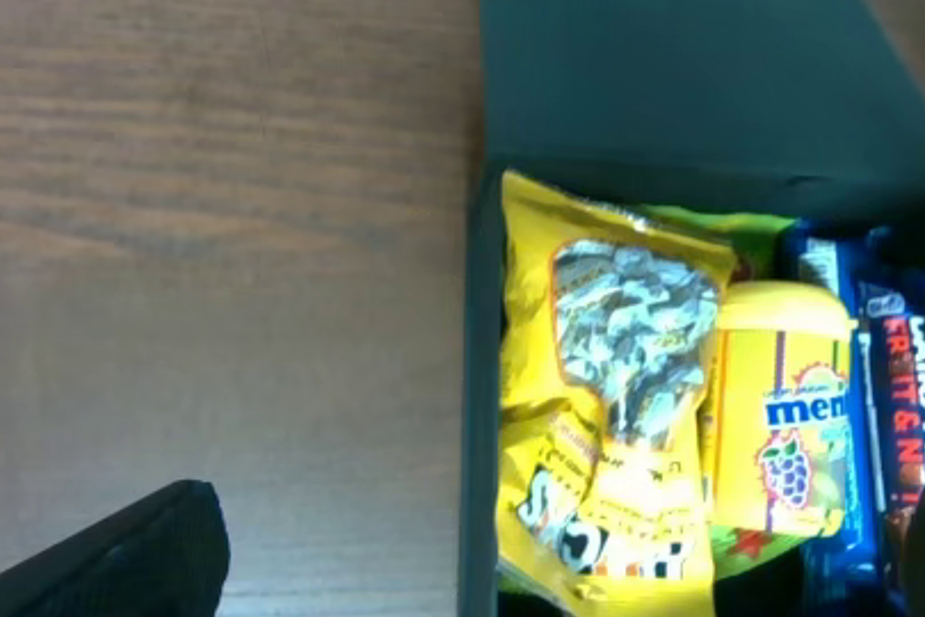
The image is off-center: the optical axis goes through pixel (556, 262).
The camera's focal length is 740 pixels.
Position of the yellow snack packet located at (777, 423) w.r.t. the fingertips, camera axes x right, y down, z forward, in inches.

[3.2, 1.0, 6.9]

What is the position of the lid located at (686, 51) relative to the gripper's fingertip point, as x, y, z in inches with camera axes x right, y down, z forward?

[2.2, -4.9, 8.8]

